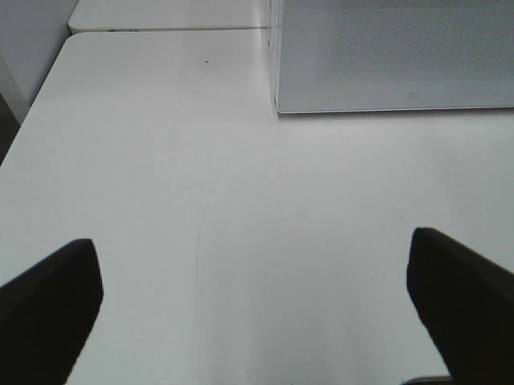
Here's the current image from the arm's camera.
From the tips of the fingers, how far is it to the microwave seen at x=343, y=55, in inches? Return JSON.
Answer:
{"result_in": 15.4}
